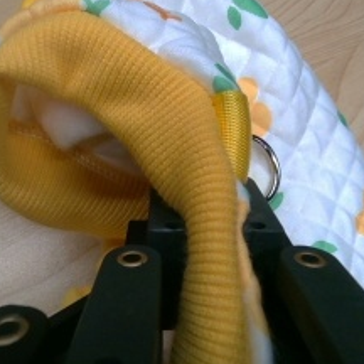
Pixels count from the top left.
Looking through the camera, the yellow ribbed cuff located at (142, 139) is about 0.087 m away.
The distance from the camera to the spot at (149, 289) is 0.064 m.
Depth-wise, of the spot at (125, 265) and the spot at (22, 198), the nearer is the spot at (125, 265).
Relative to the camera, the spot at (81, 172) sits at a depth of 0.112 m.
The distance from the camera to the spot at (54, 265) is 0.139 m.
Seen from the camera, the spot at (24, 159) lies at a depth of 0.104 m.
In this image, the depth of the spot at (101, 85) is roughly 0.085 m.
